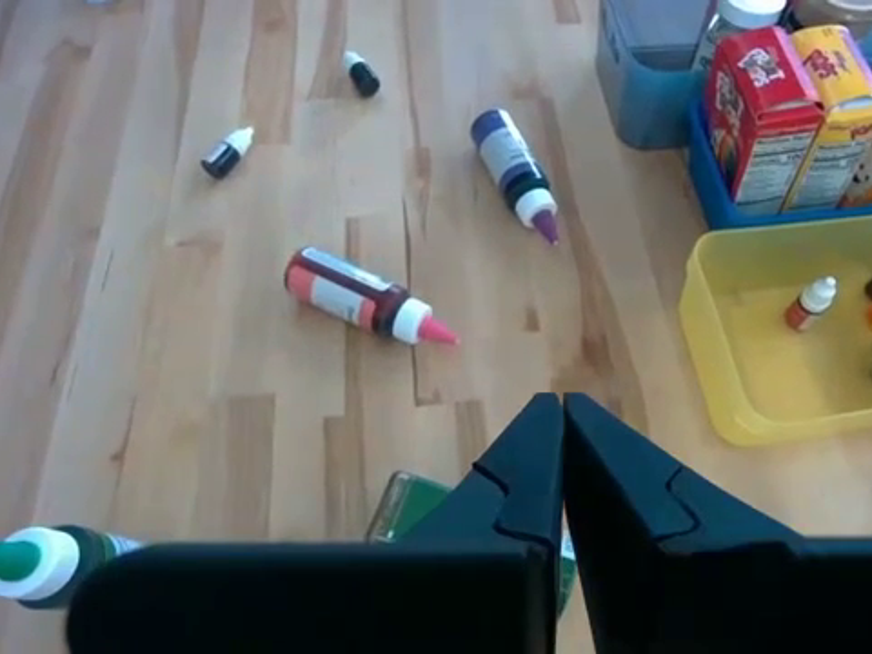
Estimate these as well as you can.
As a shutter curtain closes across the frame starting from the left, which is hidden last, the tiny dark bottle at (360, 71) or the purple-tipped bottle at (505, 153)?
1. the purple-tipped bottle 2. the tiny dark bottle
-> 1
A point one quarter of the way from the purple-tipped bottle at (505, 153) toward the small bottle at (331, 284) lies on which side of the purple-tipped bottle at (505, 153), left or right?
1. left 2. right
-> 1
